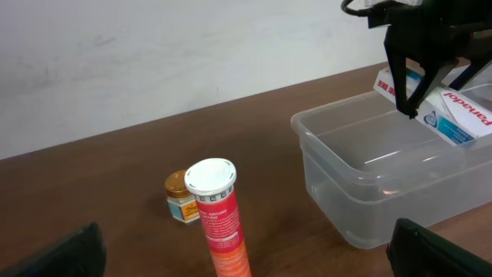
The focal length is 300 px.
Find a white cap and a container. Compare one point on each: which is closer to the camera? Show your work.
White cap: pixel (211, 175), depth ~ 18.4 cm
Container: pixel (388, 173), depth ~ 23.9 cm
Comparison: 18.4 < 23.9
Closer to the camera: white cap
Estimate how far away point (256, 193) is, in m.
0.38
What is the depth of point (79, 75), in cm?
54.0
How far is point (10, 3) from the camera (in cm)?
46.6
